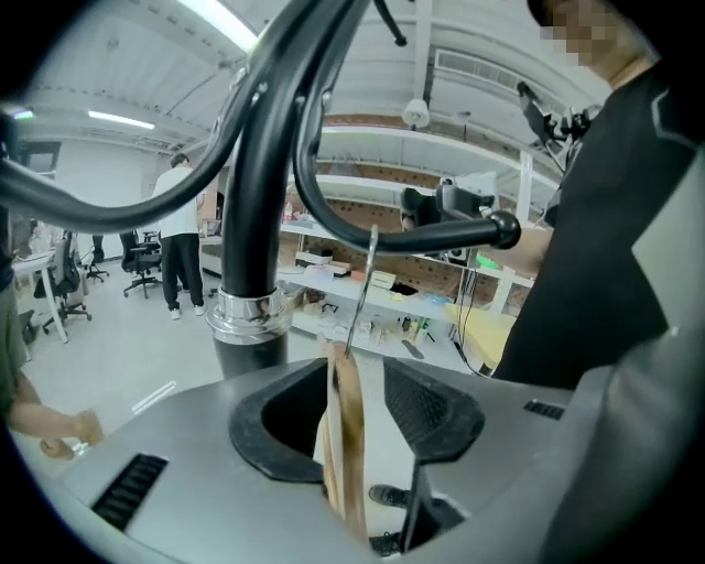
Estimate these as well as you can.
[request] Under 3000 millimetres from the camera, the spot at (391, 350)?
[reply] Yes.
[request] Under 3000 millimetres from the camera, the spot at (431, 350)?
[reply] Yes.
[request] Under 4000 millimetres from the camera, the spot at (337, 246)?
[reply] Yes.
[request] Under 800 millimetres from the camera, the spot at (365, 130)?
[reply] No.
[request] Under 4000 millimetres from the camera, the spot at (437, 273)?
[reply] Yes.
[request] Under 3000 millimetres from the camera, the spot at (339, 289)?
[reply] Yes.
